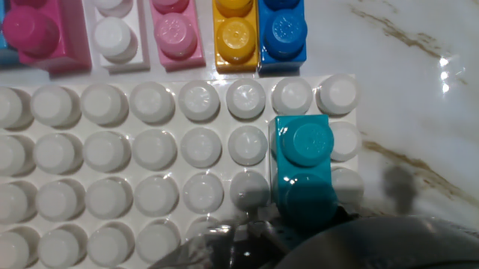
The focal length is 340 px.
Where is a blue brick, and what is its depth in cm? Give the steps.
Location: (283, 28)
Endpoints: (259, 36), (305, 36)
Size in the image = 305 - 259 = 46 px
Actual size ~ 3.1 cm
Distance from the camera = focal length * actual size / size in the image = 340 * 3.1 / 46 = 22.9 cm
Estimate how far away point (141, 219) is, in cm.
23.3
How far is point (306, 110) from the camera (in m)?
0.232
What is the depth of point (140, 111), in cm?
22.1
